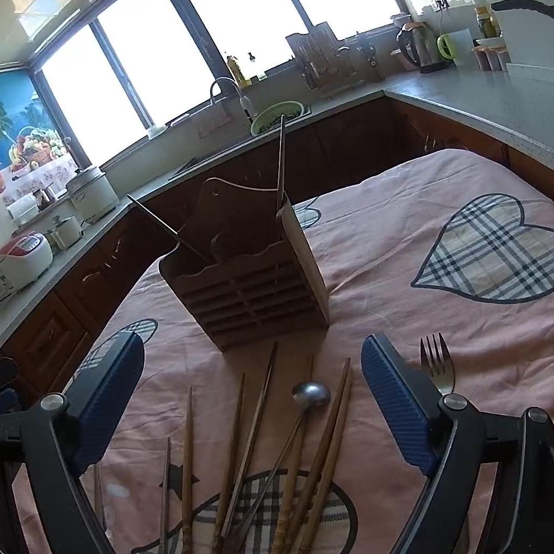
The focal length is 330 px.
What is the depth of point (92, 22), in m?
1.822
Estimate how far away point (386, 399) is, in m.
0.090
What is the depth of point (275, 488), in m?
0.207
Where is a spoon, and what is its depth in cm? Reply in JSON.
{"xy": [309, 393], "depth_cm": 26.6}
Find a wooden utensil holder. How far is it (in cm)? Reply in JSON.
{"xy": [265, 289], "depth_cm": 33.6}
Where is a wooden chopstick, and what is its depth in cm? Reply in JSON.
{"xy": [333, 461], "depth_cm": 20.7}
